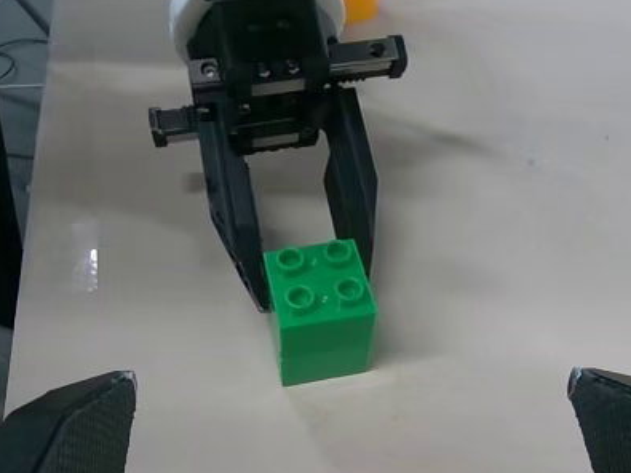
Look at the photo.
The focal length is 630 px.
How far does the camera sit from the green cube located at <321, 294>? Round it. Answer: Estimated at 19 centimeters.
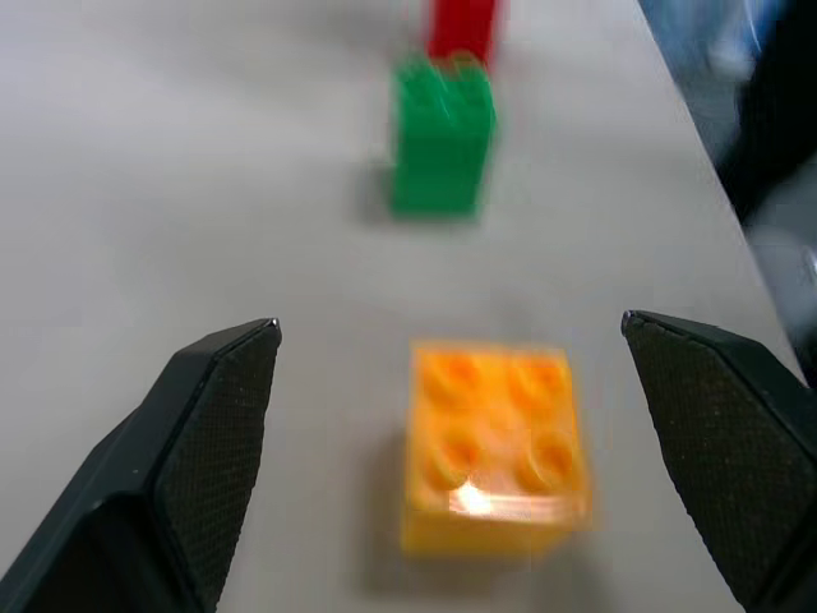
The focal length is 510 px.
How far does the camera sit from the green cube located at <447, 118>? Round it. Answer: Estimated at 14 centimeters.
